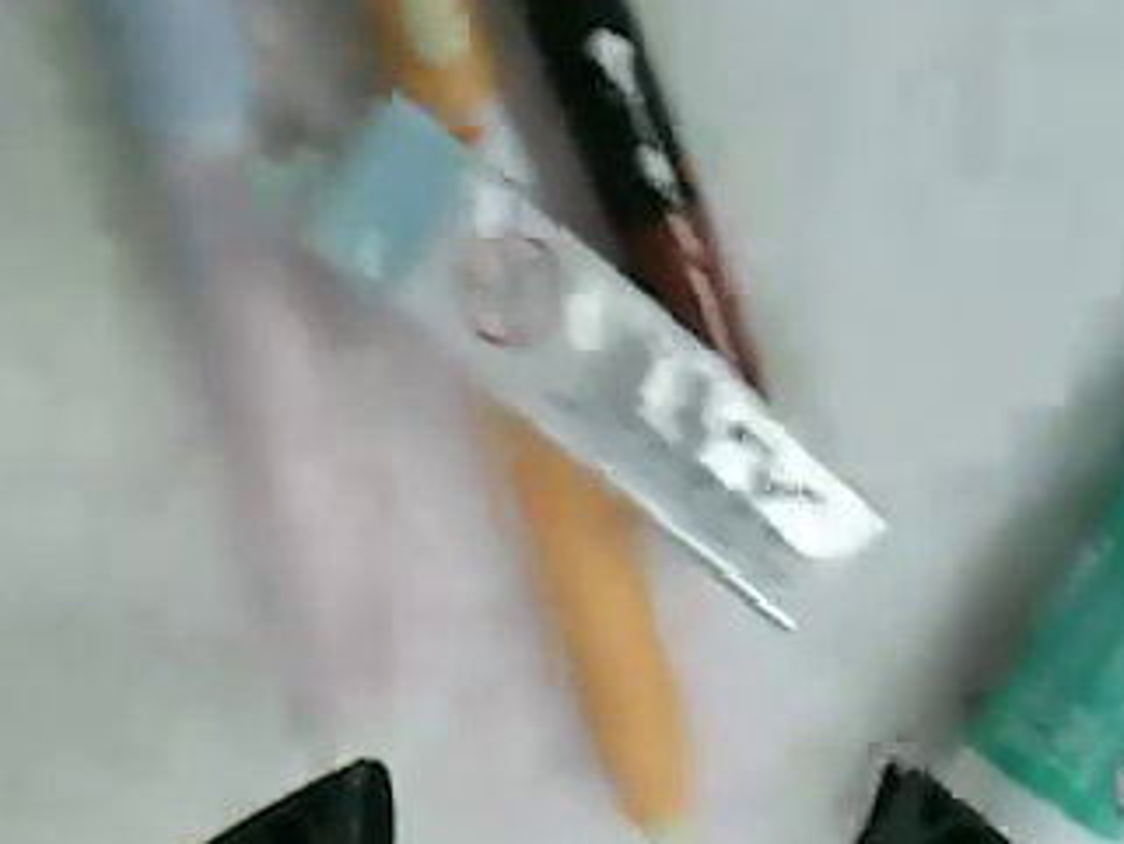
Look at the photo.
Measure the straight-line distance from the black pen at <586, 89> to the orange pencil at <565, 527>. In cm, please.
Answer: Roughly 4.5cm.
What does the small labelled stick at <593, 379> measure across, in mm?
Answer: 16mm or so.
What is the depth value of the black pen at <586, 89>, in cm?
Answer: The camera is 15.5cm from the black pen at <586, 89>.
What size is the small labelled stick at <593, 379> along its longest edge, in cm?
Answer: Looks like 6.2cm.
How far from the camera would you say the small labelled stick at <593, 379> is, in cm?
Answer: 14.8cm or so.
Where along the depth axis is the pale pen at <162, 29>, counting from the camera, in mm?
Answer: Looks like 152mm.
